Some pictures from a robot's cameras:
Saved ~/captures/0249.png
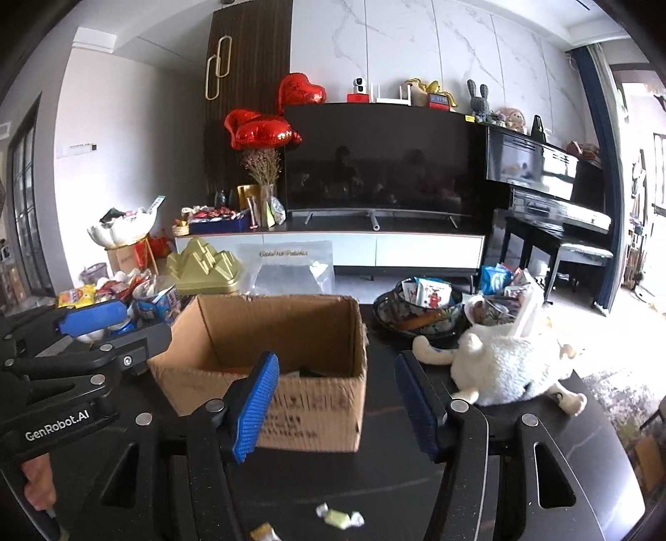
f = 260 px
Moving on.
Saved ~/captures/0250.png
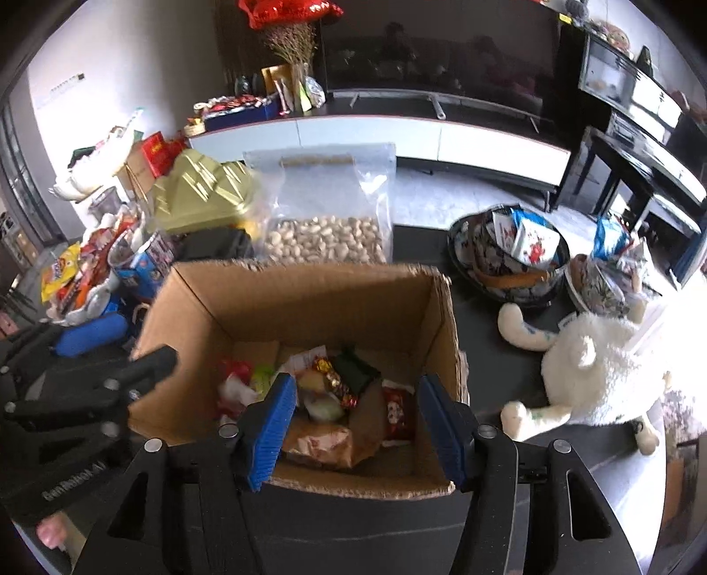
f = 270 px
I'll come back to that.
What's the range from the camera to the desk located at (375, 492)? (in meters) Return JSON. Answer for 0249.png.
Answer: {"estimate_m": 0.225}
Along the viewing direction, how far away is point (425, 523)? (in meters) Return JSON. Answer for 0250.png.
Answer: {"estimate_m": 0.203}
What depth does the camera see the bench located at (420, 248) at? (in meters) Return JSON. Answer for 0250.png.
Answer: {"estimate_m": 0.416}
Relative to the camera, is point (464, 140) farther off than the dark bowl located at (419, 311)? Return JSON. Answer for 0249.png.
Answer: {"estimate": true}
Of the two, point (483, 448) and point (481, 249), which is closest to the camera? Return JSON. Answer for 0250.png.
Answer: {"estimate": "point (483, 448)"}
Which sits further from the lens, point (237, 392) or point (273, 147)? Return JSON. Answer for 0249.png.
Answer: {"estimate": "point (273, 147)"}
